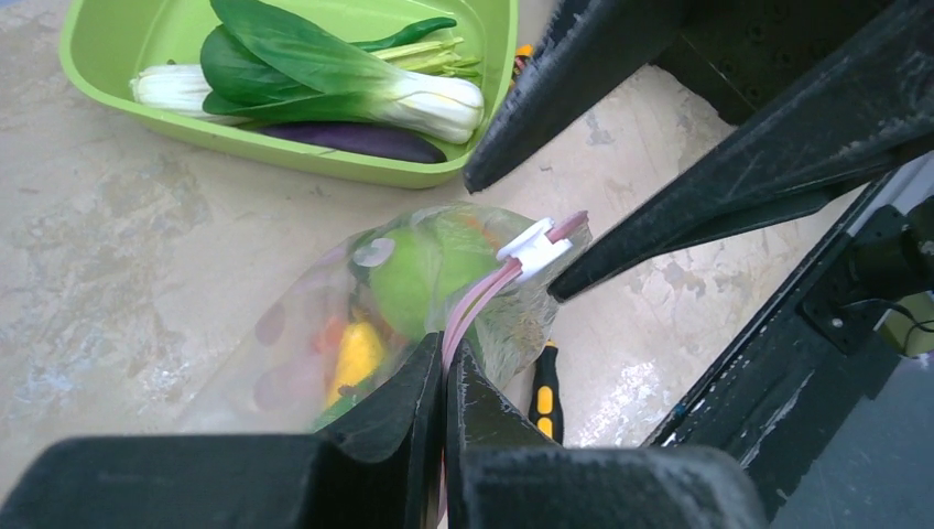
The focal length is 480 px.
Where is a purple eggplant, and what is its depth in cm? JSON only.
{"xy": [365, 138], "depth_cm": 42.1}
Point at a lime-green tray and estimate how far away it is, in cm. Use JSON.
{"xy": [125, 35], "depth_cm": 42.4}
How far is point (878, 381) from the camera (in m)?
0.478
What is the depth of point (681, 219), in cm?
9.5
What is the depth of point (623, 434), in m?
0.426
